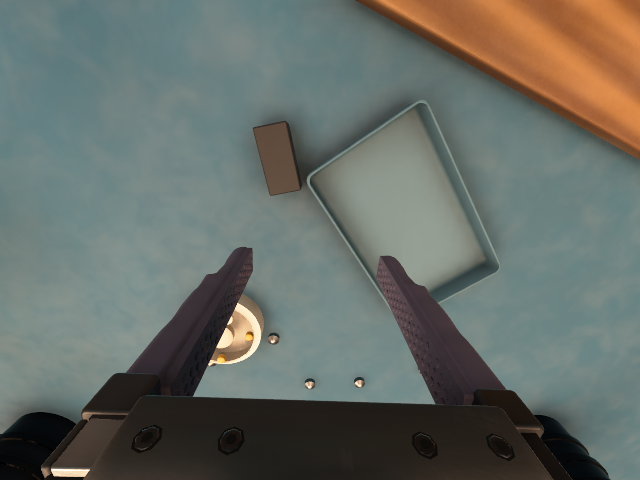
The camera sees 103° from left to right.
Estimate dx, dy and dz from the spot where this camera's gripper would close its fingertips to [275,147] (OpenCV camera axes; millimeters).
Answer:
(-41, -106, 86)

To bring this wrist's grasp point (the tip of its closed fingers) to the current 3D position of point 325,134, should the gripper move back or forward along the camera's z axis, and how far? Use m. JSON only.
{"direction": "forward", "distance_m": 0.112}

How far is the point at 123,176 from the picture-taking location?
11.32 inches

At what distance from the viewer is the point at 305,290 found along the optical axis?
1.126ft

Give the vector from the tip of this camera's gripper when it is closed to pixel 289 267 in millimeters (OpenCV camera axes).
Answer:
(-37, 20, 164)

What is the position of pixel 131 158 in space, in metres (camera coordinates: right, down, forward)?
(-0.206, -0.089, 0.282)

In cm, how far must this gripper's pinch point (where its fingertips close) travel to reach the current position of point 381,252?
17.6

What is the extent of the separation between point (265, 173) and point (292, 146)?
1.52 inches

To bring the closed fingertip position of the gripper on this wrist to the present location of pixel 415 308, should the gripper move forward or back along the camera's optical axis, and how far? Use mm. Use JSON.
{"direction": "back", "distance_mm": 55}

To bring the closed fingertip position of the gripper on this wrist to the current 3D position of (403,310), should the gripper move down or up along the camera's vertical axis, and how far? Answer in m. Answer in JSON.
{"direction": "down", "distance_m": 0.018}

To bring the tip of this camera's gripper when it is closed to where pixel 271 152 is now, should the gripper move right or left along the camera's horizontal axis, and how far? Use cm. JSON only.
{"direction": "left", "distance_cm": 4.6}

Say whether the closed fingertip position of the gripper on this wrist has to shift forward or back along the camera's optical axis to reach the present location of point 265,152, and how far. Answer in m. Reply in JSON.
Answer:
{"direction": "forward", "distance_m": 0.088}

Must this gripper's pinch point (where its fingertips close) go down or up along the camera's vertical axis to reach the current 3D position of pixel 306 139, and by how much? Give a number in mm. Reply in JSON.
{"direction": "up", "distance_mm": 125}

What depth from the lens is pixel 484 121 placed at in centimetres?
27.9

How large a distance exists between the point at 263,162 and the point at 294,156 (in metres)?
0.032

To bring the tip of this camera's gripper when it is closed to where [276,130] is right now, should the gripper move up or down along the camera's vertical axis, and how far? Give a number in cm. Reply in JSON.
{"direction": "up", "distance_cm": 12.1}

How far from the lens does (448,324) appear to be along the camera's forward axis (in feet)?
0.337

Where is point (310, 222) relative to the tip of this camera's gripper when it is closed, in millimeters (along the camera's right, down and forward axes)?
(-9, -36, 144)

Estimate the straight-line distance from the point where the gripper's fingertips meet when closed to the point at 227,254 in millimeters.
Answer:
192

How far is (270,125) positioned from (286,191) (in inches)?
2.53
